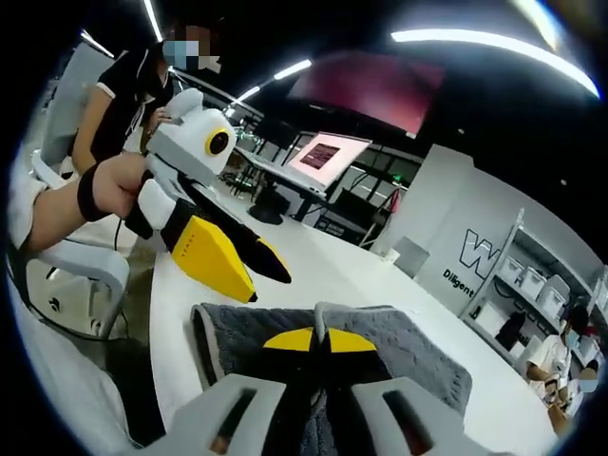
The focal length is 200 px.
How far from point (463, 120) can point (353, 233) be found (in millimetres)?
2242

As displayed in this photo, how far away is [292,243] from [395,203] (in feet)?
8.255

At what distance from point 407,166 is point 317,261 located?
3807 mm

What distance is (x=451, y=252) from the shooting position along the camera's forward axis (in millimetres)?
2235

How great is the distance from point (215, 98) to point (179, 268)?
6.288 meters

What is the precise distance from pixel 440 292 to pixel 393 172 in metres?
2.490

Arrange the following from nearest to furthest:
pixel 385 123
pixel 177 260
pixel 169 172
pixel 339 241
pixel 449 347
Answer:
1. pixel 177 260
2. pixel 169 172
3. pixel 449 347
4. pixel 385 123
5. pixel 339 241

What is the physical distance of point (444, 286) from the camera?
2219 millimetres

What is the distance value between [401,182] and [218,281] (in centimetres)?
396.6

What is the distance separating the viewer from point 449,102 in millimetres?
1621

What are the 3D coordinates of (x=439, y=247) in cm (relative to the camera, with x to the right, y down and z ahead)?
(169.6, 14.1, 236.5)

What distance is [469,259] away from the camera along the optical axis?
204.1 cm

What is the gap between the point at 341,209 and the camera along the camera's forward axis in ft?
12.627

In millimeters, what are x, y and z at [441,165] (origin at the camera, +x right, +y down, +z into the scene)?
(1834, -1036, 2367)

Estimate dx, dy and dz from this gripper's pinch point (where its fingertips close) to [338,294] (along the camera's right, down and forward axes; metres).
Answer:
(0.031, 0.046, 0.219)

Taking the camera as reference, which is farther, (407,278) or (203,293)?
(407,278)

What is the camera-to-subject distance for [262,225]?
0.453 m

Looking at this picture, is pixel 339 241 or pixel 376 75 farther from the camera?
pixel 339 241

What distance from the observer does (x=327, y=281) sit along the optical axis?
1.219 ft

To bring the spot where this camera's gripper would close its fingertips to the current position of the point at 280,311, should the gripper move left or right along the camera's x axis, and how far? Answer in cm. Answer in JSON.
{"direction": "left", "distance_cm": 4.6}

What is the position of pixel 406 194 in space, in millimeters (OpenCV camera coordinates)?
(1324, -622, 2663)

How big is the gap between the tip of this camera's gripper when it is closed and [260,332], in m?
0.066

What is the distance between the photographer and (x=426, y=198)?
8.039 ft

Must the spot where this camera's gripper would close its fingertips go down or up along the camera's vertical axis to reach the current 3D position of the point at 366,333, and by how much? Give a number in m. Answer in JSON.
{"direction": "down", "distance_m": 0.067}

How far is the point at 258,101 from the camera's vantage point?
14.667ft

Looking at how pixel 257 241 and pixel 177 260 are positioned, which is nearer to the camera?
pixel 177 260

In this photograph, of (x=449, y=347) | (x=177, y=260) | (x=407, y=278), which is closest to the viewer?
(x=177, y=260)
